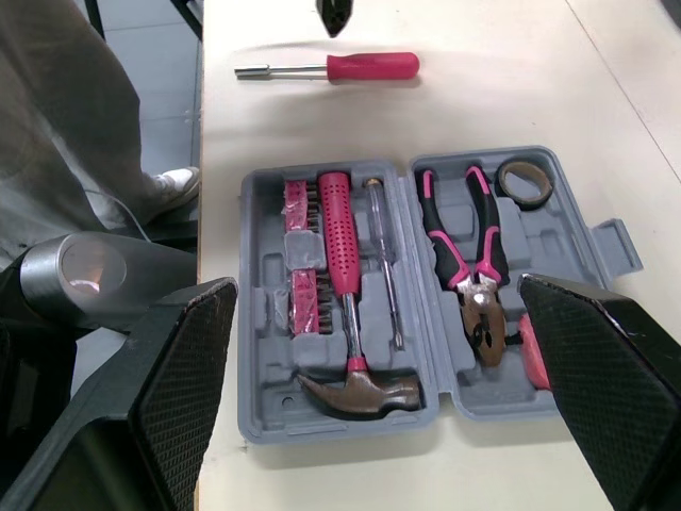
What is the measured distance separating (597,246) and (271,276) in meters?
0.230

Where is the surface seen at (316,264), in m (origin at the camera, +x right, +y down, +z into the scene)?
(-0.018, 0.005, 0.292)

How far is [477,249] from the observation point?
0.304 metres

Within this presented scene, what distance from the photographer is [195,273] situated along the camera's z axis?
465mm

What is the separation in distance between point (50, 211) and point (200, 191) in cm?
41.7

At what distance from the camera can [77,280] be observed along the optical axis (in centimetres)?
37.0

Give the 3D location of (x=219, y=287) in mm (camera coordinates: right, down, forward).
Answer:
(-27, 7, 92)

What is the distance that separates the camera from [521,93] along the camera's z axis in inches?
15.12

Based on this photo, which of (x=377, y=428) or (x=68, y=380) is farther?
(x=68, y=380)

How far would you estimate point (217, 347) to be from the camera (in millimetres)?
87

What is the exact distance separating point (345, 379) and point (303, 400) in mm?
29

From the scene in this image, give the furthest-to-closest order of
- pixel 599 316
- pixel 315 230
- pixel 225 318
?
pixel 315 230, pixel 225 318, pixel 599 316

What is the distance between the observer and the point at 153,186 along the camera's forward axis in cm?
104.1

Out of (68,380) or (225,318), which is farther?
(68,380)

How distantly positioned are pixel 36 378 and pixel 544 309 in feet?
1.215

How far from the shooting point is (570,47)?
413 millimetres

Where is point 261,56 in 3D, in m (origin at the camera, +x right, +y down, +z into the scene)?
(-0.082, -0.202, 0.417)

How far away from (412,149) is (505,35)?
185 millimetres

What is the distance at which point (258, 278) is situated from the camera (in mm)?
296

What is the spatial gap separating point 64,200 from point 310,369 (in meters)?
0.573

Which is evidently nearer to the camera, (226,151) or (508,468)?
(508,468)

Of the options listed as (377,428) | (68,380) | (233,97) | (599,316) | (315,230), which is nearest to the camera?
(599,316)

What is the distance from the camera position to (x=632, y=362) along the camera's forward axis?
63mm
